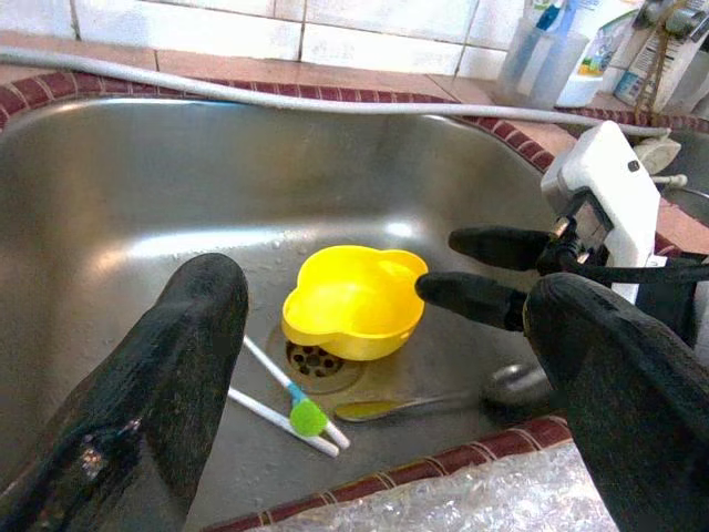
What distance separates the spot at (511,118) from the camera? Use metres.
0.439 metres

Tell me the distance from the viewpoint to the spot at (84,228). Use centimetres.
33.1 centimetres

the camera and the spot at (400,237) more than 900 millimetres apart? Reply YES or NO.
NO

